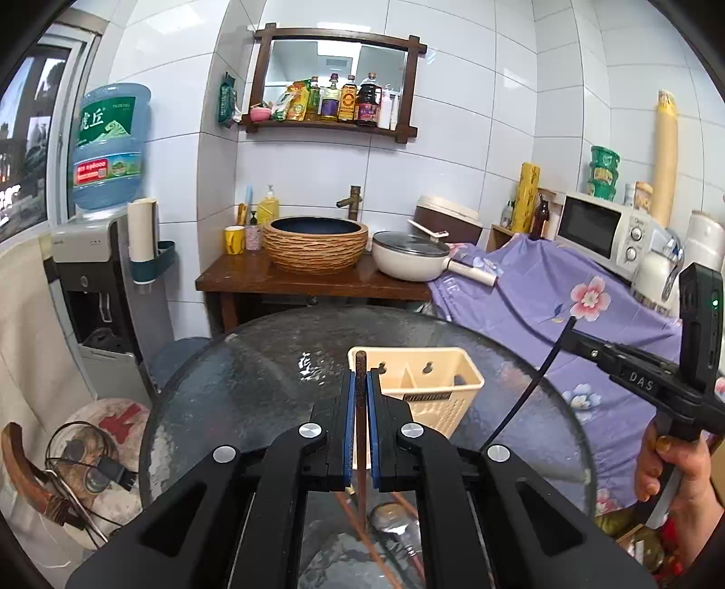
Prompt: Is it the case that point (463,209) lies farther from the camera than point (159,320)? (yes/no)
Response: Yes.

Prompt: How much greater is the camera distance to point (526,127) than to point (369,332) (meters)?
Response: About 0.437 m.

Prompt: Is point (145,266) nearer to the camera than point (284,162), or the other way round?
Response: Point (145,266).

